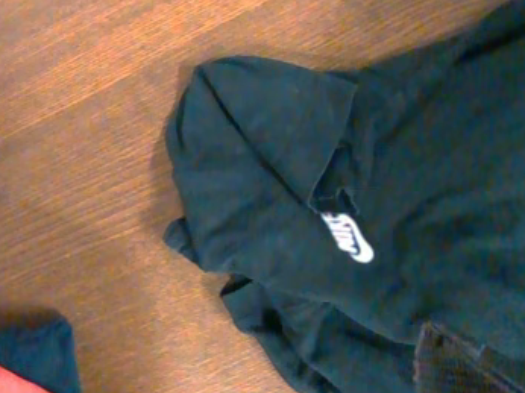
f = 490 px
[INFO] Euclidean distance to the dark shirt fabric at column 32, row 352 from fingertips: 0.255 metres
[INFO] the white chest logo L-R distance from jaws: right: 0.095 metres
